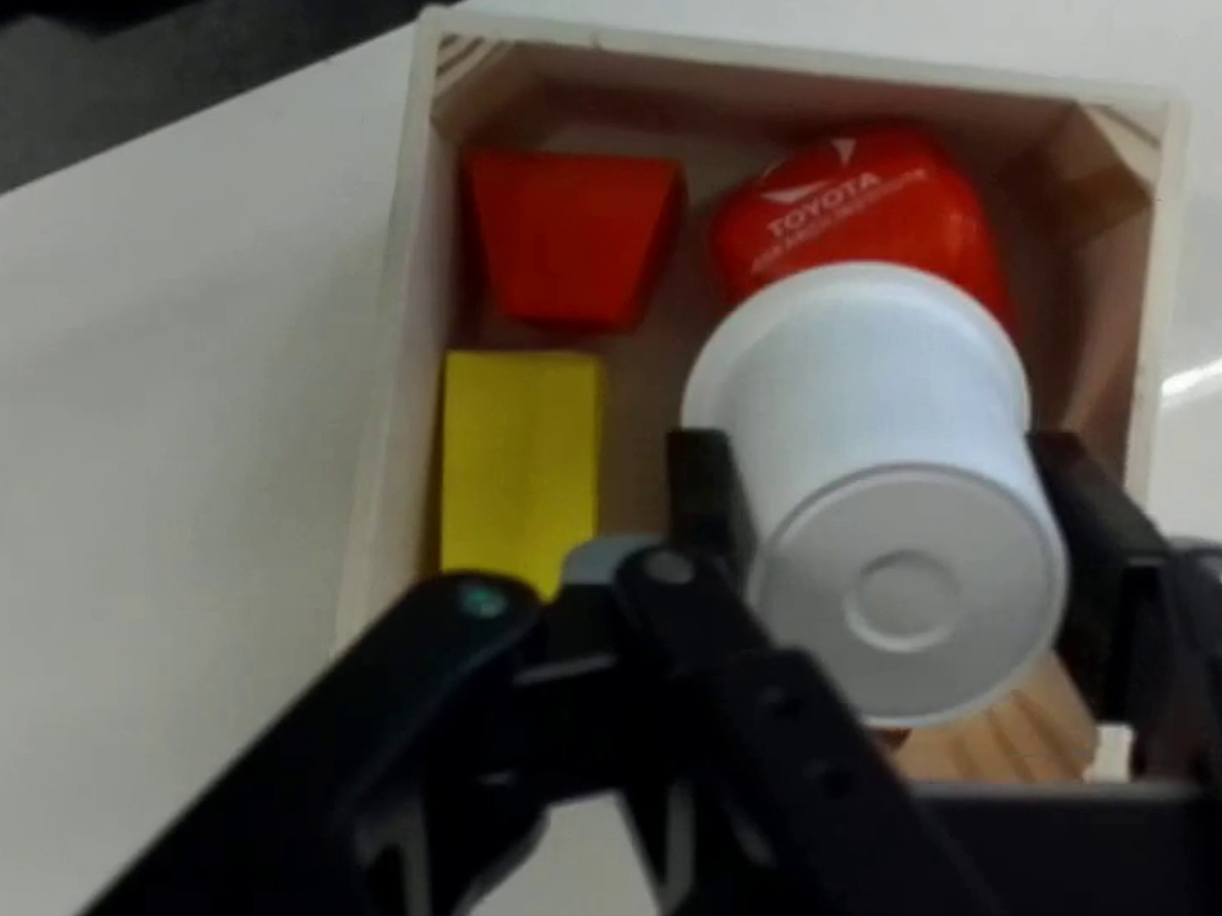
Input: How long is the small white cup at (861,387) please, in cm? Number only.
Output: 6.3
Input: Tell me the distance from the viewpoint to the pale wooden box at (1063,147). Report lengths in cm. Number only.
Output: 22.5
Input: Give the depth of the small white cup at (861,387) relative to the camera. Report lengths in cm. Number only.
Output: 14.9
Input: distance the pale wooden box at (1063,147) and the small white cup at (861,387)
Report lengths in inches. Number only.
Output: 3.9
